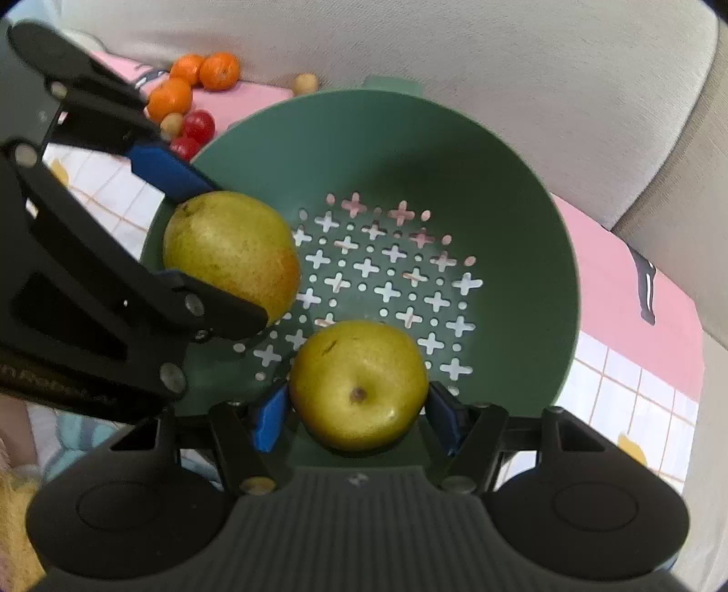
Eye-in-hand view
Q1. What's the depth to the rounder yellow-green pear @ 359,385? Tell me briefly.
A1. Seen from the camera, the rounder yellow-green pear @ 359,385 lies at a depth of 0.118 m.

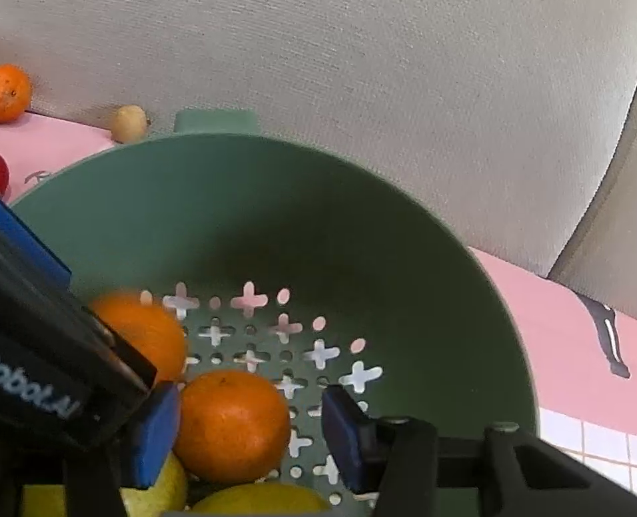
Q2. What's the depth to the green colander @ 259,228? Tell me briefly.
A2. Seen from the camera, the green colander @ 259,228 lies at a depth of 0.209 m.

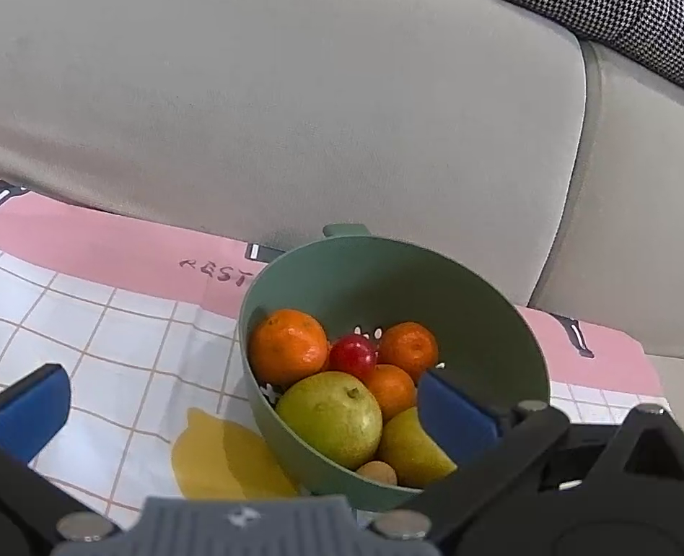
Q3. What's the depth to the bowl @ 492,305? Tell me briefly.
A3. Seen from the camera, the bowl @ 492,305 lies at a depth of 0.371 m.

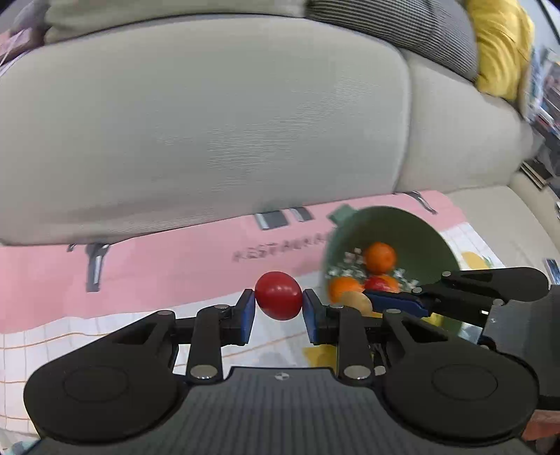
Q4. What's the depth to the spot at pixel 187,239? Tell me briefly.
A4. Seen from the camera, the spot at pixel 187,239 lies at a depth of 0.338 m.

